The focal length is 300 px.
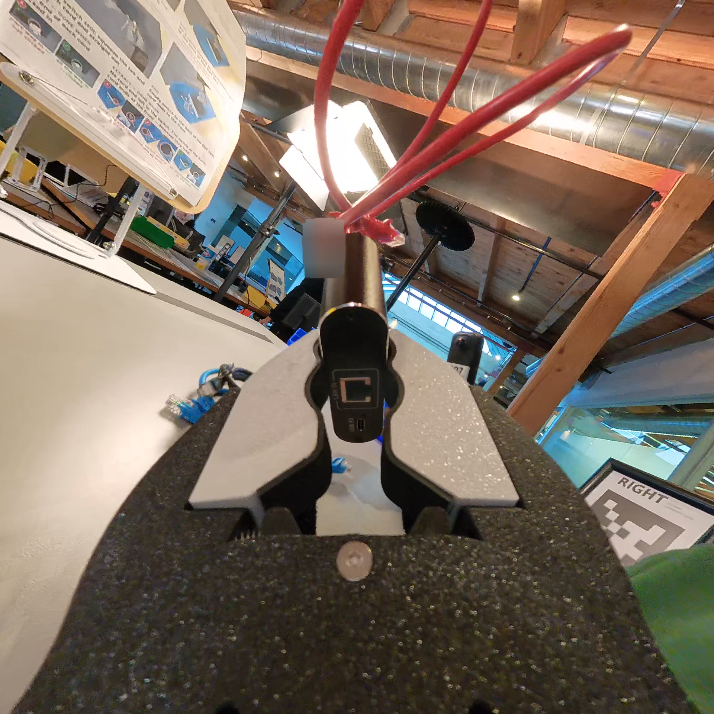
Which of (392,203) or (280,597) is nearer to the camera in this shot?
(280,597)

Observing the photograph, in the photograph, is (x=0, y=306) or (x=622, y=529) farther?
(x=622, y=529)

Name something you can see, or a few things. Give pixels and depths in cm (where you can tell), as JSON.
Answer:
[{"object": "long black ethernet switch", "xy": [354, 347], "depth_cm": 10.8}, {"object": "blue plug", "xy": [185, 406], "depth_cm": 24.3}, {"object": "red ethernet cord", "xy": [456, 127]}]

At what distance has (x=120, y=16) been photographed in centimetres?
41.1

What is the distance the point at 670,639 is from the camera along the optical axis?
0.663 ft

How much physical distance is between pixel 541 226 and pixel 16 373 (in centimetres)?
260.5

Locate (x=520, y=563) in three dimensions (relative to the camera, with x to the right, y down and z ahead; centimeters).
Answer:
(2.7, 3.4, 5.0)

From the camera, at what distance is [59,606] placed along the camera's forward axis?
0.335 ft

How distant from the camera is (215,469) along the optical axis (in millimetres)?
68

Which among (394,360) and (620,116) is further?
(620,116)

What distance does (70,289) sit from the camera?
1.056ft

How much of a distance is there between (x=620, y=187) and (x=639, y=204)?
0.562ft

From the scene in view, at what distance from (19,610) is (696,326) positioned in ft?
16.578

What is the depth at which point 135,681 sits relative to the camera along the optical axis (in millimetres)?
38

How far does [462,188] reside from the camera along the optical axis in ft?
7.678

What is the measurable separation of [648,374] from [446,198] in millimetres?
3405

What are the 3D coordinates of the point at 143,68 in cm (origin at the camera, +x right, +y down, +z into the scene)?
(-31.9, -43.2, 44.8)

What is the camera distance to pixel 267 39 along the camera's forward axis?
253.8 cm
